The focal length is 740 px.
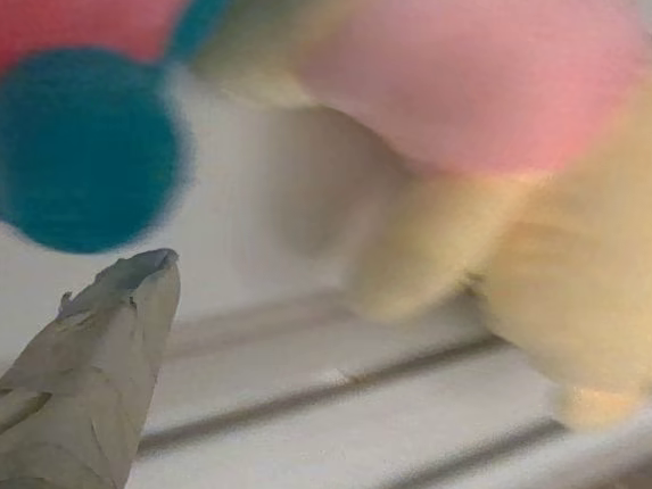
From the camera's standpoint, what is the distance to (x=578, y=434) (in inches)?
10.76

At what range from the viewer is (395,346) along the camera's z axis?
0.237 metres

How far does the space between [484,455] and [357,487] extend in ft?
0.172

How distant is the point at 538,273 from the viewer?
0.705ft

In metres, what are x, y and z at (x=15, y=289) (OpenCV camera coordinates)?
(-0.074, 0.011, 0.182)

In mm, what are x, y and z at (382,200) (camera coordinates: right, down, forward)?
(18, -14, 235)

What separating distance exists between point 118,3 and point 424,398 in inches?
6.13

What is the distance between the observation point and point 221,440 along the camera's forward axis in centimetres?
20.5

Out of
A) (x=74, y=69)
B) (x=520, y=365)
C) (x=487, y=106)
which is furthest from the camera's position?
(x=520, y=365)

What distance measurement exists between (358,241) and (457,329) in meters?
0.049

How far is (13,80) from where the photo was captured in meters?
0.131

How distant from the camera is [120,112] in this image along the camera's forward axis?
0.139 m

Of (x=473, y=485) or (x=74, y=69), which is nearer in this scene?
(x=74, y=69)

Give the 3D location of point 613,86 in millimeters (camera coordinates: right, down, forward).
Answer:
(76, -41, 194)

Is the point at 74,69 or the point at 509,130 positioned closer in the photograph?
the point at 74,69

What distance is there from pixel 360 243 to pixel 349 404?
0.050m

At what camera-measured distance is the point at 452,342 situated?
0.813 ft

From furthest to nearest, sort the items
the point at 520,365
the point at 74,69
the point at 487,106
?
the point at 520,365 → the point at 487,106 → the point at 74,69

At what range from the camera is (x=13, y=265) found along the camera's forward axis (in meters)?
0.182

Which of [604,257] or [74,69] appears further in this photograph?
[604,257]

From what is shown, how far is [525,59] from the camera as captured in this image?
0.600ft

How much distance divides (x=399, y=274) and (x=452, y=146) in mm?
38
